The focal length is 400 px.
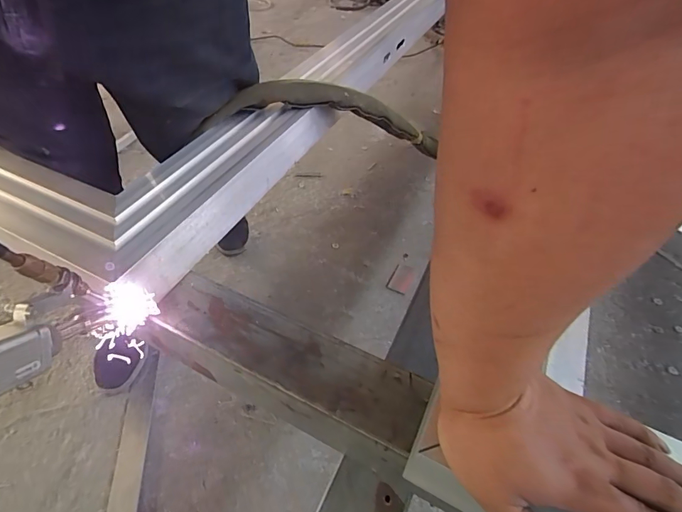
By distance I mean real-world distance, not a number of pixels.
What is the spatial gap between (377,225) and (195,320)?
80.8cm

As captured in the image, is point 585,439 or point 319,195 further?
point 319,195

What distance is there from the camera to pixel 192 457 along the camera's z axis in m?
0.723

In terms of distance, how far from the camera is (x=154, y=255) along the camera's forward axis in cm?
40.7

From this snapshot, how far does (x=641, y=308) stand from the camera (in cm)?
108.1

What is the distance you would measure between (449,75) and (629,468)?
275 millimetres

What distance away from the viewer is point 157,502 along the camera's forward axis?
0.667 m

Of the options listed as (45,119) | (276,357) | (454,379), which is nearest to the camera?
(454,379)

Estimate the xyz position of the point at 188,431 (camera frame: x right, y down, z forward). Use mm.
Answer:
(-297, 341, 751)

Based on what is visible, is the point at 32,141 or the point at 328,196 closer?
the point at 32,141

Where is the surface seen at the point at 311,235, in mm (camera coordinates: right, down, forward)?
(-87, -59, 1148)

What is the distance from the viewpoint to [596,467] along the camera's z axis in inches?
10.19

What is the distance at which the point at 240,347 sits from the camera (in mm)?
411

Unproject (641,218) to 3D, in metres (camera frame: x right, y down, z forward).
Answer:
(0.103, -0.013, 0.145)

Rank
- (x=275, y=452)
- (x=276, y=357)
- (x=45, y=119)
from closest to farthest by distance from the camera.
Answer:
(x=276, y=357) < (x=45, y=119) < (x=275, y=452)

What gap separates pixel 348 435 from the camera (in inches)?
15.03

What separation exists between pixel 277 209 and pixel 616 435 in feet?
3.422

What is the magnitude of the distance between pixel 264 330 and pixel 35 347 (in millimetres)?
212

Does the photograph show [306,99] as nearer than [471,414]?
No

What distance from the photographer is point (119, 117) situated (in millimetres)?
606

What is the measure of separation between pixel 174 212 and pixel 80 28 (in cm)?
19.7

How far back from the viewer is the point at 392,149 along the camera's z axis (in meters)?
1.430

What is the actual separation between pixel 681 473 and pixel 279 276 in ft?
2.810
